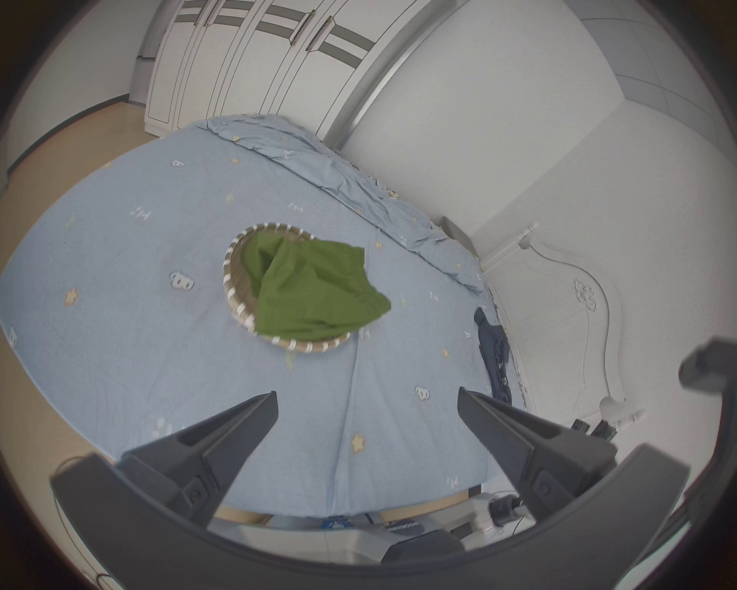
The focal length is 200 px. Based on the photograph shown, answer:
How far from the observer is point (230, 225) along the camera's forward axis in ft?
1.335

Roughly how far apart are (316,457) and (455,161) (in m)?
2.004

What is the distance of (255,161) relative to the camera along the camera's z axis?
1.942ft

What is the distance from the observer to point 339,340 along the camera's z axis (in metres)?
0.347

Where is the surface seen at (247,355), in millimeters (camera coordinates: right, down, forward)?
(-206, 101, 302)

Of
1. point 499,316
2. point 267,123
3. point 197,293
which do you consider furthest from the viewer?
point 499,316

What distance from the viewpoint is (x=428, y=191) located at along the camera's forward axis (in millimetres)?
1641

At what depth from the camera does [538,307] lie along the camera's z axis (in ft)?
3.323

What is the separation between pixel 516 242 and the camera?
1.325m

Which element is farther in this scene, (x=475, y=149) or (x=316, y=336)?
(x=475, y=149)

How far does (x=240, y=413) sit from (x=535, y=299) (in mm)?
1494

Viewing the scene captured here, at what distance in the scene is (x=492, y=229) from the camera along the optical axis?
169.8cm

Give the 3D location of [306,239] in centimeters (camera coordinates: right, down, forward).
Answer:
(-14.0, -13.0, 43.5)

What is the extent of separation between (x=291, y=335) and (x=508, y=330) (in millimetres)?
1364

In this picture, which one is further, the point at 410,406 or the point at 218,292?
the point at 410,406

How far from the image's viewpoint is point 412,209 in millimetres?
1022

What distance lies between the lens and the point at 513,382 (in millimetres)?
861

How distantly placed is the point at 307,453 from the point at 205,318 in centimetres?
28.7

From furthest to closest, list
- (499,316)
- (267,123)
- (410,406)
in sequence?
1. (499,316)
2. (267,123)
3. (410,406)

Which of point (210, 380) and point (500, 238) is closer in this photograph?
point (210, 380)

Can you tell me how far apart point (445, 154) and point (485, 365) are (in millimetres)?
1618

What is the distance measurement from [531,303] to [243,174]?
1620mm

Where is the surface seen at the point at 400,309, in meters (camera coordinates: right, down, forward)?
(0.101, 0.043, 0.615)
